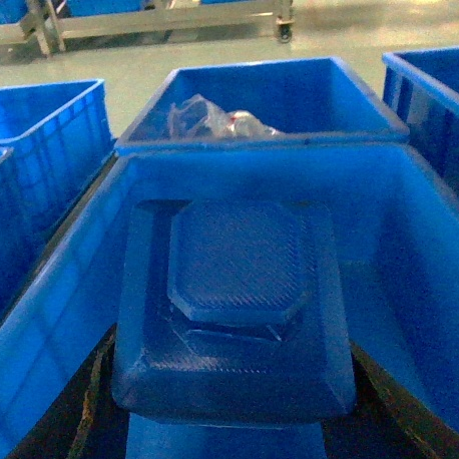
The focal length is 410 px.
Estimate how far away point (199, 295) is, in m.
0.070
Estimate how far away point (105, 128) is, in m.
0.939
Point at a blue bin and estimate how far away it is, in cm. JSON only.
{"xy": [331, 89], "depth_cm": 80.8}
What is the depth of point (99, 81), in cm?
91.4
